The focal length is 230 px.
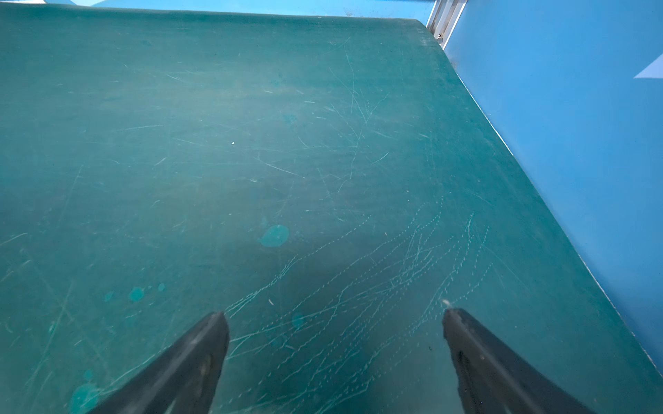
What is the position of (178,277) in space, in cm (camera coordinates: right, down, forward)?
(-10.0, 5.1, 15.0)

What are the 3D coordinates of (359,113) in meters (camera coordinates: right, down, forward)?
(0.031, -0.083, 0.258)

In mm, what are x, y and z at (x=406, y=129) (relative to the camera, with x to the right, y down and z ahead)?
(82, -66, 255)

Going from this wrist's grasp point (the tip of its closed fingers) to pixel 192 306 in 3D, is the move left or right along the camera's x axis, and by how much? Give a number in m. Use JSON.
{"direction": "left", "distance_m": 0.087}

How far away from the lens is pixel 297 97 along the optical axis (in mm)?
260

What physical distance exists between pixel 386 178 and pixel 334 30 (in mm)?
251

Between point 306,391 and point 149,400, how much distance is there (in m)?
0.095

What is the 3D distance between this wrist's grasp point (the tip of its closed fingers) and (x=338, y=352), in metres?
0.060

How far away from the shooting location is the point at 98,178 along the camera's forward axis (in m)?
0.178

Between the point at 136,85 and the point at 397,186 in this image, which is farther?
the point at 136,85

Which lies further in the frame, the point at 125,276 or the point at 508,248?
the point at 508,248

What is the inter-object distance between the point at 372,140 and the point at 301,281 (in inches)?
5.82

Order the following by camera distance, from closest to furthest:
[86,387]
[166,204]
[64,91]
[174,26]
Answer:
[86,387]
[166,204]
[64,91]
[174,26]

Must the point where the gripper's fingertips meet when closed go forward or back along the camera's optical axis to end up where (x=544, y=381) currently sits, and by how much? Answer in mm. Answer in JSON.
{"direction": "back", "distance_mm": 34}

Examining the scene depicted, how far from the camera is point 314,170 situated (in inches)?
8.23

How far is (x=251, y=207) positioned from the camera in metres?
0.183

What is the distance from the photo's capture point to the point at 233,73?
0.878 feet

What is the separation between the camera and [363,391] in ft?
0.435

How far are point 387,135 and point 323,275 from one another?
15.4cm

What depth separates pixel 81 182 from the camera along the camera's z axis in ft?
0.572

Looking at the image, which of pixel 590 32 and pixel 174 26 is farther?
pixel 174 26

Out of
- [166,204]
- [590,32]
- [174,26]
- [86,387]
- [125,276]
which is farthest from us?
[174,26]

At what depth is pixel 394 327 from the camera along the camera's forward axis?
0.152 m

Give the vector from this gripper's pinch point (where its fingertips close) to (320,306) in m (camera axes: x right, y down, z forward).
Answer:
(-0.008, 0.018, 0.057)

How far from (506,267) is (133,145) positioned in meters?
0.323

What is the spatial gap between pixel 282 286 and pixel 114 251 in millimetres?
113

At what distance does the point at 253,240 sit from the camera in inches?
6.66
